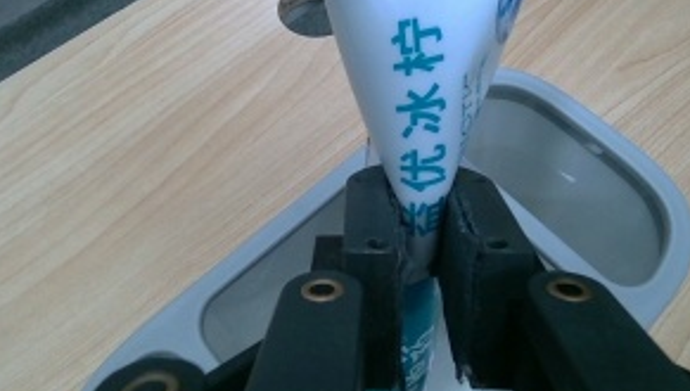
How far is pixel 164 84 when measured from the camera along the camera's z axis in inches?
11.45

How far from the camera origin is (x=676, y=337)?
21.7 cm

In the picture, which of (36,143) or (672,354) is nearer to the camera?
(672,354)

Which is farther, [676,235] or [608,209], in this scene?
[608,209]

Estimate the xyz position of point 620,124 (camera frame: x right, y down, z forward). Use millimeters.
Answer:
(144, -37, 263)

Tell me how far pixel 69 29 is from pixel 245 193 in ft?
3.56

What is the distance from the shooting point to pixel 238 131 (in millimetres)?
275

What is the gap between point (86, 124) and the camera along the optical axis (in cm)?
28.2

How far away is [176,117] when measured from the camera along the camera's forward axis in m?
0.28

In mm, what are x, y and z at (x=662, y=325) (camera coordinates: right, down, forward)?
(138, 57, 219)

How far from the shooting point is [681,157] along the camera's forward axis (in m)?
0.25

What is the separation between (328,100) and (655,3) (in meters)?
0.21

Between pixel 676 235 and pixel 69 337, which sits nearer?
pixel 676 235

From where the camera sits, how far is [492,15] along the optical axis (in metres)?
0.07

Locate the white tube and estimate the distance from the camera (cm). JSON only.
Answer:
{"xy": [418, 50], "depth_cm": 7.3}

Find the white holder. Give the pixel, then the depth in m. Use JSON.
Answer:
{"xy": [620, 174], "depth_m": 0.134}

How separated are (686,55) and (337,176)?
258 mm

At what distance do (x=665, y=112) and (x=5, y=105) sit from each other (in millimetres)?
359

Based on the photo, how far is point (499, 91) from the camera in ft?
0.48
